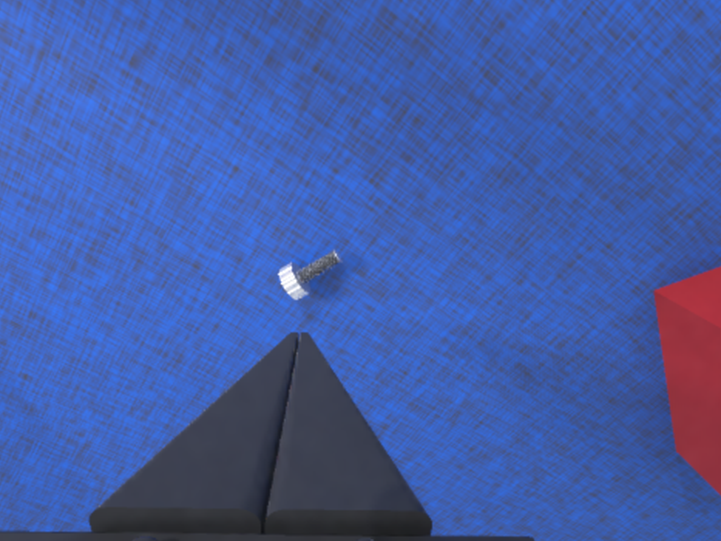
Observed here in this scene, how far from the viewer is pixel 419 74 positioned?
0.16 metres

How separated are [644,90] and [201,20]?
0.689 feet

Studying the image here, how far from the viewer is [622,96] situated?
0.567ft

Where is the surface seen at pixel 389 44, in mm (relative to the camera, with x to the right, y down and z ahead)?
(12, -104, 153)

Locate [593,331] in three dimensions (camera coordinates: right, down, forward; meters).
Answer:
(0.141, 0.036, 0.232)

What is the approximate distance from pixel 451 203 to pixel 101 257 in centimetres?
19.3

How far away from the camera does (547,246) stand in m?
0.20

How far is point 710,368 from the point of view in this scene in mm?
208

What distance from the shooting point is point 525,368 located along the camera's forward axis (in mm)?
240

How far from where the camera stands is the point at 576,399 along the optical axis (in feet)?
0.84

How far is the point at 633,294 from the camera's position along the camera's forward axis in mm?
222

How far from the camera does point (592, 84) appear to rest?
0.17 m
